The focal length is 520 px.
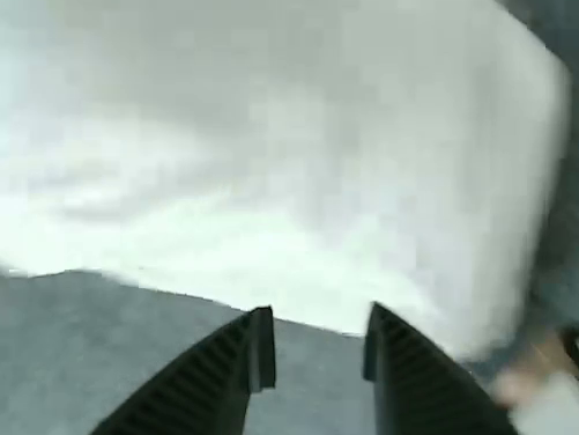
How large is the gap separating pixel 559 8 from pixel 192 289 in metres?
0.165

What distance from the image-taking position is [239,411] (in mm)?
107

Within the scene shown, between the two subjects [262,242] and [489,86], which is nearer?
[489,86]

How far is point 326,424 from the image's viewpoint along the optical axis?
0.750ft

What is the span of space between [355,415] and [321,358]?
3.2cm

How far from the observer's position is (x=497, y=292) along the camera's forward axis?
0.670ft

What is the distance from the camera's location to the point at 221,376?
0.105m

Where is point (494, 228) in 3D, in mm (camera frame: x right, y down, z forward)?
(78, 4, 196)

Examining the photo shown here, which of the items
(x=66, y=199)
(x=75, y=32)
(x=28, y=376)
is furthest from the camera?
(x=28, y=376)

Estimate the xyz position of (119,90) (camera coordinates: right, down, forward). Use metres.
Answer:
(-0.059, -0.044, 0.184)

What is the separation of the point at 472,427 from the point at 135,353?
0.556 ft

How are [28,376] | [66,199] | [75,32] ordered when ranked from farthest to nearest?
[28,376] → [66,199] → [75,32]

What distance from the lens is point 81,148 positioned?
192 millimetres

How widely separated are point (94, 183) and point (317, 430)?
142 mm

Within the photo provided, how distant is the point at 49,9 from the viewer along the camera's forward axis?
0.573 feet

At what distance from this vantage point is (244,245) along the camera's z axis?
204 mm

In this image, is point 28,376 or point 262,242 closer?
point 262,242

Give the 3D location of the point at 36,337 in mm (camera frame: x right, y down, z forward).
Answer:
(-107, 51, 224)

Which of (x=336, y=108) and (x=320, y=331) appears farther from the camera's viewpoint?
(x=320, y=331)

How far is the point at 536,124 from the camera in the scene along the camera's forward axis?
18.2 centimetres

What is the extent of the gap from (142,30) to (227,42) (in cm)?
2.8

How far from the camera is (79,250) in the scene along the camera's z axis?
0.208 metres

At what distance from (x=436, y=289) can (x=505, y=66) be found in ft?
0.283
